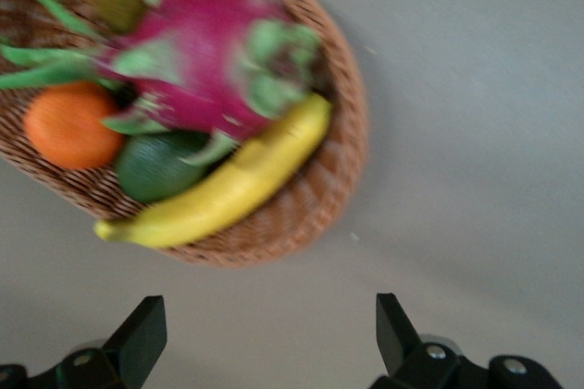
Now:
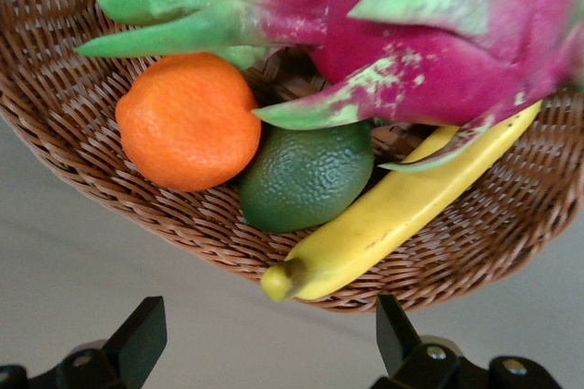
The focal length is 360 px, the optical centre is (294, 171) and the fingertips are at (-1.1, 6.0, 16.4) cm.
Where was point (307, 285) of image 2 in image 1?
[135, 235]
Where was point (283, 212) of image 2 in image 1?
[137, 188]
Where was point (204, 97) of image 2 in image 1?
[73, 111]
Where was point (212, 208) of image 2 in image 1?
[108, 184]
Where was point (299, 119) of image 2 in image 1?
[122, 127]
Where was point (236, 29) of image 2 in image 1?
[79, 72]
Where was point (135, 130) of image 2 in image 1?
[29, 130]
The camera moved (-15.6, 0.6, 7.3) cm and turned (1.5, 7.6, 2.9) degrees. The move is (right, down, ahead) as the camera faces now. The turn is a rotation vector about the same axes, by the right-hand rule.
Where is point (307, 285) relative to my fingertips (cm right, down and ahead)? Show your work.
Match in image 1: (135, 235)
Lens distortion: small
With the camera's turn undone = (135, 235) rotated by (-1.5, -7.6, -2.9) degrees = (77, 260)
Disparity in x = 77 - 307 = -230 px
Pixels from centre = 77 - 294 = -217 px
Depth = (focal length · move right - pixels from centre · move ahead) / disparity = (360 · (-15.6) - (-217) · 7.3) / (-230) = (-5616 - (-1584.1)) / (-230) = -4031.9 / (-230) = 17.5 cm
Right of the camera = (x - centre x) · depth / focal length = (307 - 294) · 17.5 / 360 = 0.6 cm
Down from the camera = (y - centre y) · depth / focal length = (285 - 171) · 17.5 / 360 = 5.5 cm
Offset = (right, down, depth) - fingertips = (0.6, 5.5, 17.5) - (-1.1, 6.0, 16.4) = (1.7, -0.5, 1.1) cm
Is that point where the fingertips would close? maybe
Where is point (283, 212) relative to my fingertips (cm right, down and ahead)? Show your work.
Match in image 1: (137, 188)
Lens distortion: small
With the camera's turn undone = (137, 188) rotated by (-1.5, -7.6, -2.9) degrees = (77, 209)
Disparity in x = 77 - 283 = -206 px
Pixels from centre = 77 - 294 = -217 px
Depth = (focal length · move right - pixels from centre · move ahead) / disparity = (360 · (-15.6) - (-217) · 7.3) / (-206) = (-5616 - (-1584.1)) / (-206) = -4031.9 / (-206) = 19.6 cm
Right of the camera = (x - centre x) · depth / focal length = (283 - 294) · 19.6 / 360 = -0.6 cm
Down from the camera = (y - centre y) · depth / focal length = (212 - 171) · 19.6 / 360 = 2.2 cm
Offset = (right, down, depth) - fingertips = (-0.6, 2.2, 19.6) - (-1.1, 6.0, 16.4) = (0.5, -3.8, 3.2) cm
Is that point where the fingertips would close? no
